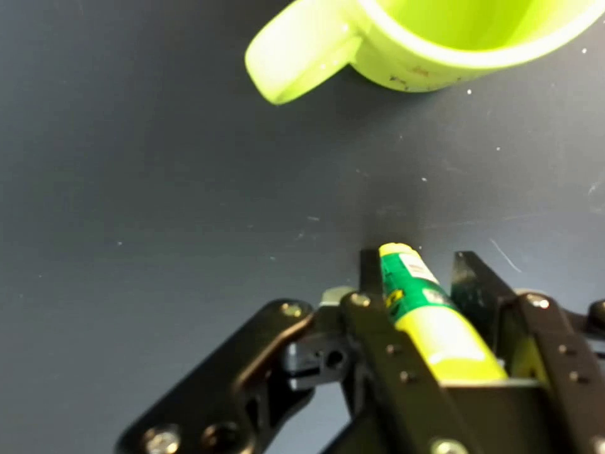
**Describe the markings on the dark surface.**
small pale specks and scratches

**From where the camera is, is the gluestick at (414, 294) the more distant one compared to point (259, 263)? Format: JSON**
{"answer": false}

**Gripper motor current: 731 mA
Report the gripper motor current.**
The gripper motor current is 731 mA.

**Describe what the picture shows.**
A black gripper holds a yellow and green glue stick above a dark surface, with a lime-colored mug nearby.

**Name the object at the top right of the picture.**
a yellow-green mug

